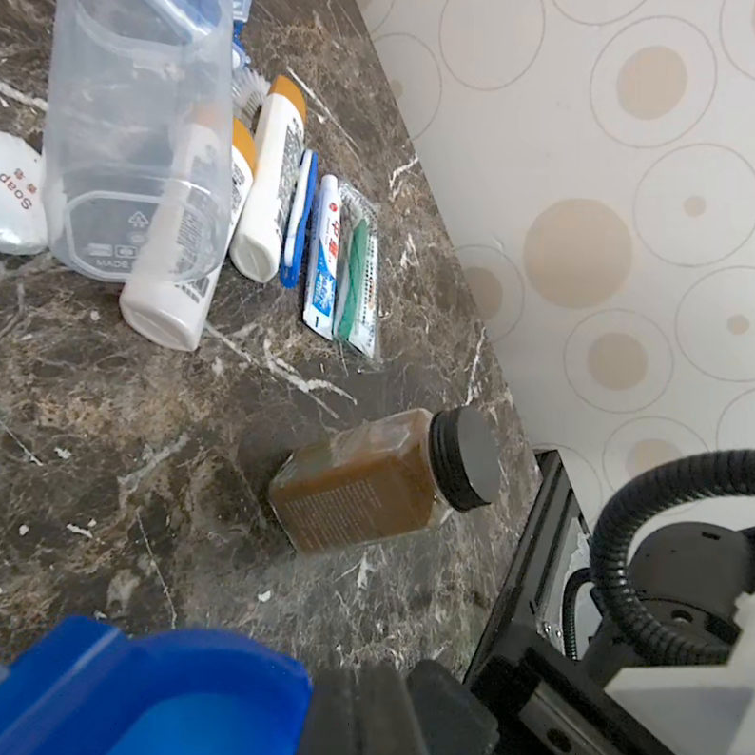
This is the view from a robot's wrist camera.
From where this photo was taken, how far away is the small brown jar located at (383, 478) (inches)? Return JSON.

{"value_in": 11.2}

